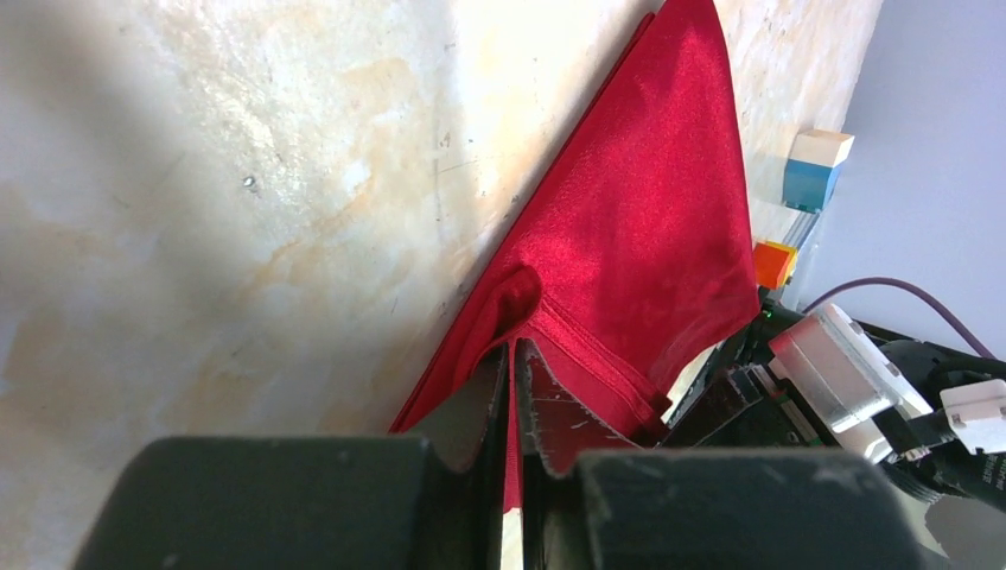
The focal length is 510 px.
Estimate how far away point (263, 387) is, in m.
0.095
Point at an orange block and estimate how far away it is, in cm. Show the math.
Position in the image: (774, 254)
Opposite edges: (775, 242), (775, 287)
Span in the image = 287 - 242 = 45 px
Physical span ≈ 3.7 cm
Depth = focal length × physical span / span in the image = 510 × 3.7 / 45 = 41.9 cm
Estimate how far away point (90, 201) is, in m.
0.065
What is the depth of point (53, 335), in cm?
6.7
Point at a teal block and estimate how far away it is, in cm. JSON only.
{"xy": [808, 178], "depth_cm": 40.1}
